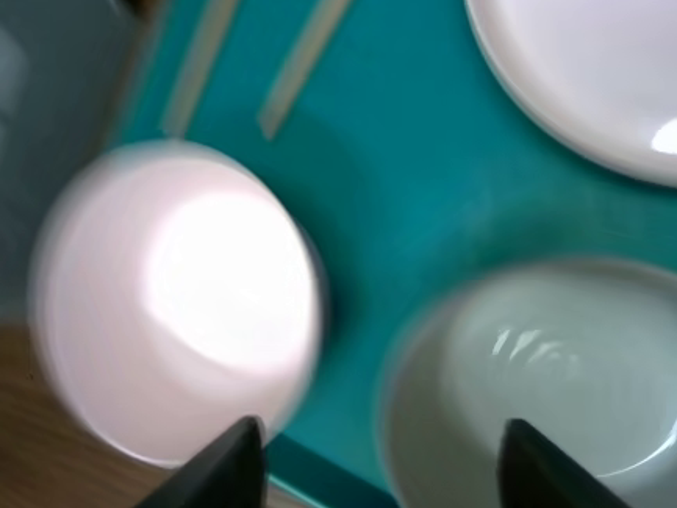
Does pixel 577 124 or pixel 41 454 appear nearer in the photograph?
pixel 577 124

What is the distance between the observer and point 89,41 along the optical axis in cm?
24.9

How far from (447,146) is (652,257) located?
9.1cm

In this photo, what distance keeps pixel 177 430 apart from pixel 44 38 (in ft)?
0.586

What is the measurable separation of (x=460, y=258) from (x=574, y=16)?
0.341 ft

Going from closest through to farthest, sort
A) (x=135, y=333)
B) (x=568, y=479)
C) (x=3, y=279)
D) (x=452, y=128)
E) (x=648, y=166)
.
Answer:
(x=568, y=479)
(x=648, y=166)
(x=452, y=128)
(x=135, y=333)
(x=3, y=279)

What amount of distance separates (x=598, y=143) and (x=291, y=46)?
138 millimetres

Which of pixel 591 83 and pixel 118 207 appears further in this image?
pixel 118 207

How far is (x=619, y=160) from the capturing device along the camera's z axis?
6.88 inches

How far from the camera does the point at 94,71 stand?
0.844 ft

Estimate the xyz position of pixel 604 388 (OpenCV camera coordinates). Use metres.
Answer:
(0.101, 0.051, 0.184)

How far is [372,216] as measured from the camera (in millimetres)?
219

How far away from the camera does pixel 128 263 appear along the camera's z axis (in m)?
0.238

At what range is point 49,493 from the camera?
0.273 meters

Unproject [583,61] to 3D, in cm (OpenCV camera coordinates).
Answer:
(9.4, -7.4, 18.8)

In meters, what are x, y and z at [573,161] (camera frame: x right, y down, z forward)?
(0.093, -0.037, 0.194)

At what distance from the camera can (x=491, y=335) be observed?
0.645 ft

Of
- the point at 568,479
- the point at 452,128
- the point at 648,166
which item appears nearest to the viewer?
the point at 568,479

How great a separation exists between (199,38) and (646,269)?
21.9 centimetres

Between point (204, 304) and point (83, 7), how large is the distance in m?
0.146

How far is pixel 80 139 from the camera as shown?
26.6 centimetres

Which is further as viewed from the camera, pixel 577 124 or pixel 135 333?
pixel 135 333

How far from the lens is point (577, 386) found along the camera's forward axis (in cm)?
18.7
